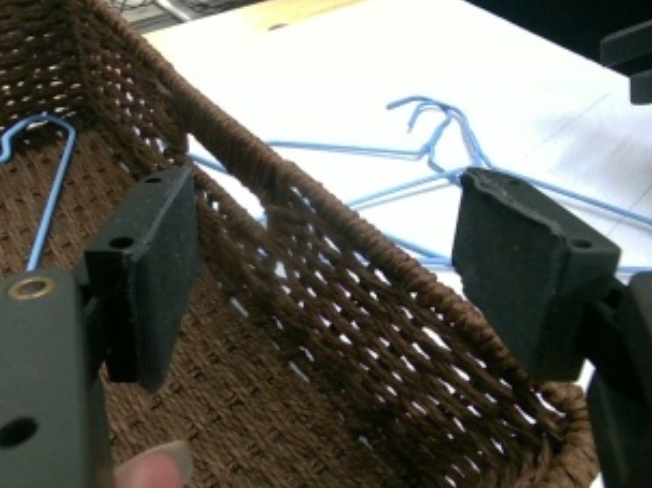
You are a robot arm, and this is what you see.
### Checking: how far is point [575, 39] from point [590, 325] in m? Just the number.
0.749

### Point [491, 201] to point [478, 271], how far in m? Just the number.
0.017

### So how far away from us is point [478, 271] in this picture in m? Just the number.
0.105

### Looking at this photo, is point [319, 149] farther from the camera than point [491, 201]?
yes

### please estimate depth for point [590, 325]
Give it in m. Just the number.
0.081

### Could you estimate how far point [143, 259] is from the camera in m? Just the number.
0.076

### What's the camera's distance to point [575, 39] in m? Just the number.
0.688

